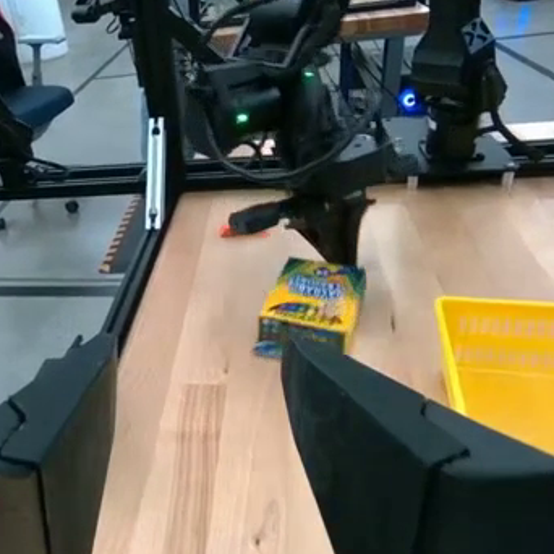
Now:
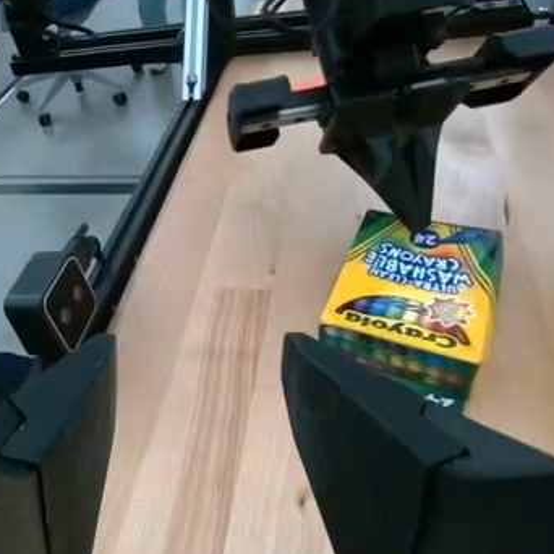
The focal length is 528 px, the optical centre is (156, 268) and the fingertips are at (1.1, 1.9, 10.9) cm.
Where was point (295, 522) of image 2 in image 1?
out of view
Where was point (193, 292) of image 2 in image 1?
[166, 387]
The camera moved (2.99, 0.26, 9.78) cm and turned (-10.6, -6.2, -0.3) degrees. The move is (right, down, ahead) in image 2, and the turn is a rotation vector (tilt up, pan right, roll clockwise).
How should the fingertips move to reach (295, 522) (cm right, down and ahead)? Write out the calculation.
Match in image 1: out of view, so can't triangulate
Depth by eye ≈ 21.9 cm
Right of the camera = (x − centre x) × depth ÷ focal length = (295 − 156) × 21.9 ÷ 528 = 5.8 cm
Down from the camera = (y − centre y) × depth ÷ focal length = (522 − 268) × 21.9 ÷ 528 = 10.5 cm
Offset = (right, down, depth) − fingertips = (5.8, 10.5, 21.9) − (1.1, 1.9, 10.9) = (4.7, 8.6, 11.0) cm
Between the fingers? no
